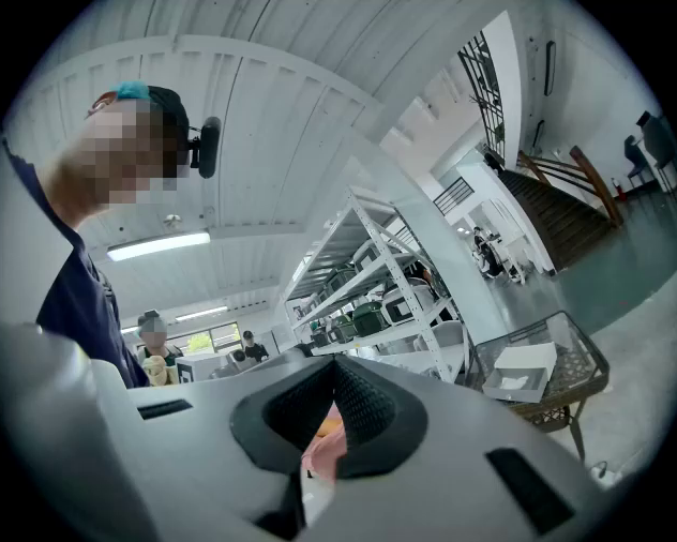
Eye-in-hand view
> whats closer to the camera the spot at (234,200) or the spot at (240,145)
The spot at (240,145).
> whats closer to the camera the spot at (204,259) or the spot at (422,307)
The spot at (422,307).
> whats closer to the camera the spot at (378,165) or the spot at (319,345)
The spot at (378,165).
